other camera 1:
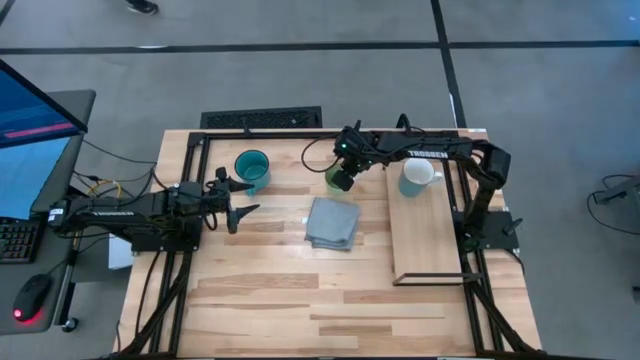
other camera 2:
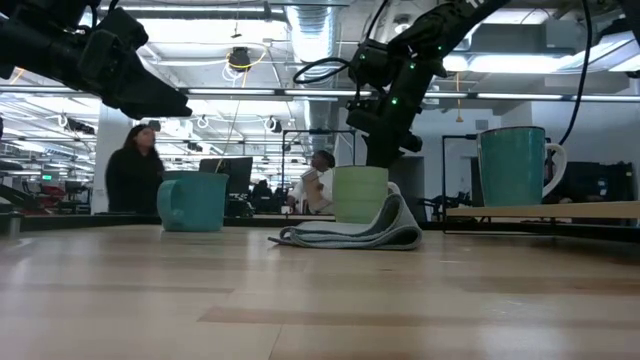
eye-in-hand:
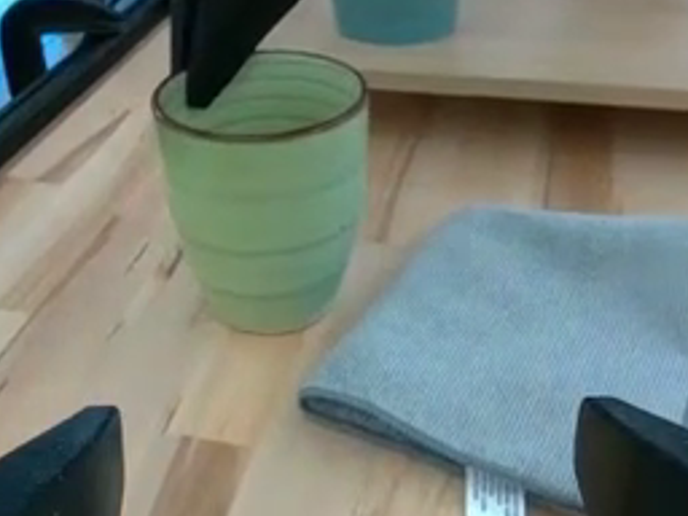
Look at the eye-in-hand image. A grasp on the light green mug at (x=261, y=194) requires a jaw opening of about 81 mm.
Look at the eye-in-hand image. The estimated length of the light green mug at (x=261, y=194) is 121 mm.
